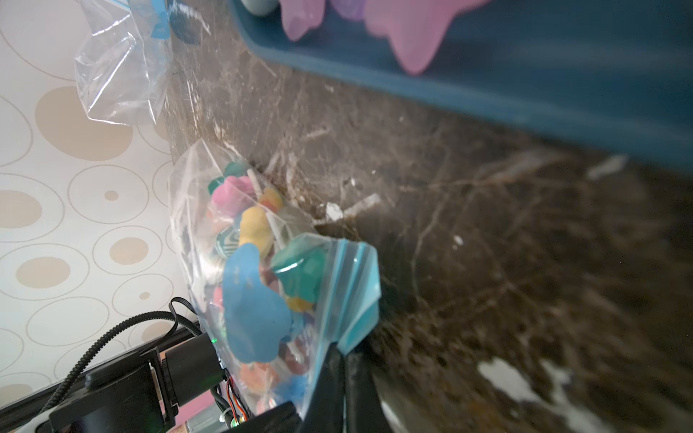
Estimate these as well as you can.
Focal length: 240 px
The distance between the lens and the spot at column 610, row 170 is 35 mm.
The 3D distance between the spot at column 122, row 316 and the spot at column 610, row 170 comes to 732 mm.
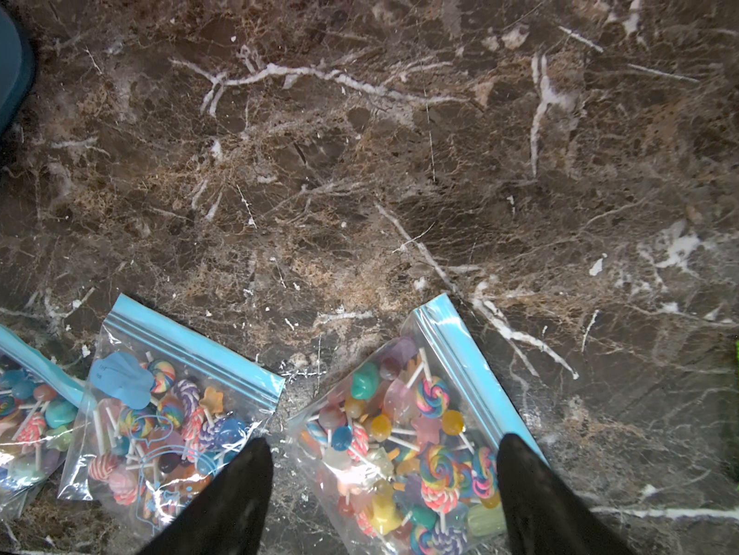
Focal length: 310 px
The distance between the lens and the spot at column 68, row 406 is 282 mm.
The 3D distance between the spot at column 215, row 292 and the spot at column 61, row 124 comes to 187 mm.
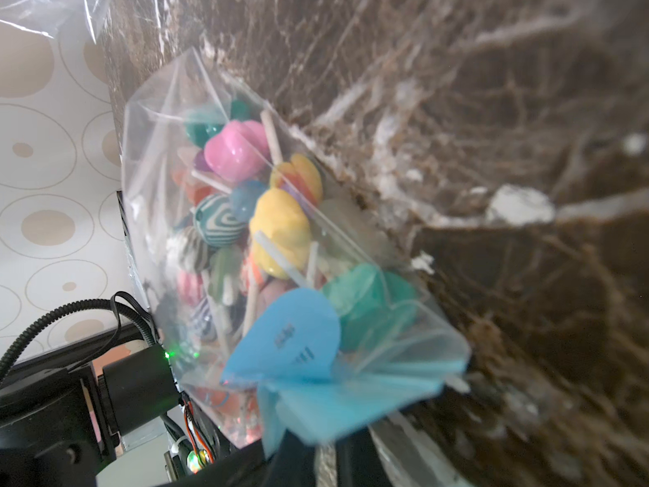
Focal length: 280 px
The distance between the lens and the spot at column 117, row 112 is 316 mm.
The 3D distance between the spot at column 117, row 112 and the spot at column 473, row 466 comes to 414 mm.
